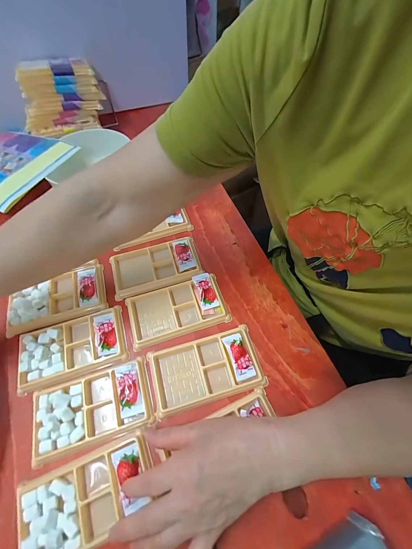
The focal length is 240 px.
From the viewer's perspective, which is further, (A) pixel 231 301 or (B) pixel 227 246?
(B) pixel 227 246

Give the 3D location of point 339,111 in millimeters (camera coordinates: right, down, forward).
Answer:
(89, -110, 161)

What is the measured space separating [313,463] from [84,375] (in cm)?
27.0

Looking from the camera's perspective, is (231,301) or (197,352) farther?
(231,301)

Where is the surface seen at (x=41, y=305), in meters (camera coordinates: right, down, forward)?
(-0.239, 0.044, 0.350)

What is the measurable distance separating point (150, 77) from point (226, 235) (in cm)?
97.1

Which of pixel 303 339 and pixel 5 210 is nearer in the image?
pixel 303 339

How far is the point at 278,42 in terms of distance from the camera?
149mm

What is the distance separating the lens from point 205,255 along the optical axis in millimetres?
401

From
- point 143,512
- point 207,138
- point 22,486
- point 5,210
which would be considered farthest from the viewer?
point 5,210

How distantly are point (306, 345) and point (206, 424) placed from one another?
167mm

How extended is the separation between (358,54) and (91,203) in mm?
234

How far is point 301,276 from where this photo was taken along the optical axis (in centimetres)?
38.0

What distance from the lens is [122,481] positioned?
0.813 ft

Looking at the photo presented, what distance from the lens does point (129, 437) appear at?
271mm

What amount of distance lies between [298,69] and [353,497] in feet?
1.262

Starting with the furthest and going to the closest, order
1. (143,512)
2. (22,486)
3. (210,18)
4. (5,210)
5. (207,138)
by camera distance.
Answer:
(210,18), (5,210), (22,486), (143,512), (207,138)

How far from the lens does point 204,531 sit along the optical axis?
0.671 ft

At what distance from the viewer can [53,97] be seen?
0.480m

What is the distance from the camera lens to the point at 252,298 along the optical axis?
1.185 ft

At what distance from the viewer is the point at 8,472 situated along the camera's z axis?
0.873 feet

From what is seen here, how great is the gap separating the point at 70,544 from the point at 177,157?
371 mm

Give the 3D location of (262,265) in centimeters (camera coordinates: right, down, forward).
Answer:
(9.1, -1.5, 39.0)
